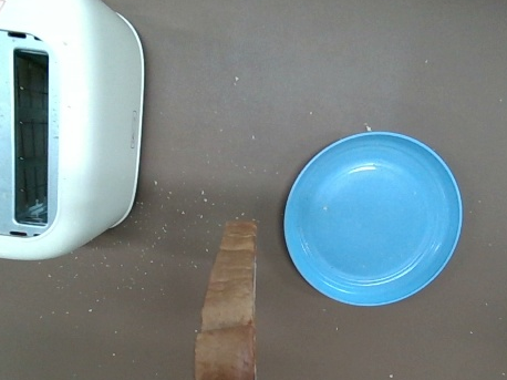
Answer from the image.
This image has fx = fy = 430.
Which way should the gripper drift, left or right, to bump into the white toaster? Left
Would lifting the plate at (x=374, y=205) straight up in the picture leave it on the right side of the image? Yes
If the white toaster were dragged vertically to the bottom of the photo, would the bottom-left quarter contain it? Yes
